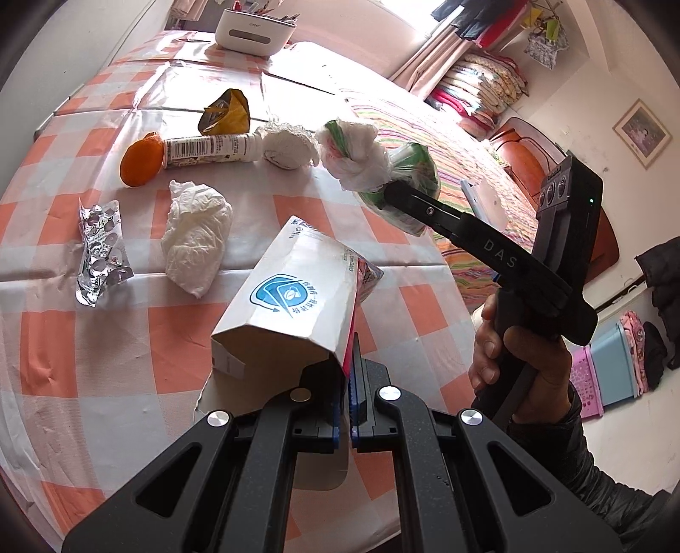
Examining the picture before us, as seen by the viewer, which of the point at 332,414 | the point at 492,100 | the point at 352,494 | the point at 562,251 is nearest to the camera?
the point at 332,414

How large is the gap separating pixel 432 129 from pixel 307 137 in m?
0.84

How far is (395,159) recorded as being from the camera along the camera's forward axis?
0.17 meters

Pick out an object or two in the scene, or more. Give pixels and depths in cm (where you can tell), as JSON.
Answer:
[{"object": "checked tablecloth", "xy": [106, 340]}, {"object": "crumpled tissue", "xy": [194, 238], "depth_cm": 15.0}, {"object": "yellow wrapper", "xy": [225, 110], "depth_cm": 20.3}, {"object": "white paper bag", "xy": [293, 306], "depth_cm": 9.7}, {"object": "white tube", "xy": [209, 149], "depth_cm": 20.1}, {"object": "white lace ball", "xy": [289, 144]}]

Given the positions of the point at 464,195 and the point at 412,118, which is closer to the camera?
the point at 464,195

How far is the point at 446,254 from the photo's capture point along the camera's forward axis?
411 millimetres

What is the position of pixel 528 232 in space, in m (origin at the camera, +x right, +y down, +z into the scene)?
(0.825, -0.208, 0.927)

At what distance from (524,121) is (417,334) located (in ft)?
9.51

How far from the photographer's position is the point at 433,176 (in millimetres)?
182

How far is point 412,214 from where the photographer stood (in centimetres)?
16.8

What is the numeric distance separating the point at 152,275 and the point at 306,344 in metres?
0.13

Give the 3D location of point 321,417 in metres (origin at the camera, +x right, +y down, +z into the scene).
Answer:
(-0.006, 0.041, 0.071)

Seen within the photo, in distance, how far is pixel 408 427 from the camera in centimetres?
6.2

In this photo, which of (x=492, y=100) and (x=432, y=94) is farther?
(x=432, y=94)

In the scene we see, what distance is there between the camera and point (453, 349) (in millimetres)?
265

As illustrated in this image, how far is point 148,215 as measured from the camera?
6.42 inches

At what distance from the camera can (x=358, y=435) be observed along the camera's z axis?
0.06m

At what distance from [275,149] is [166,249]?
0.16 metres
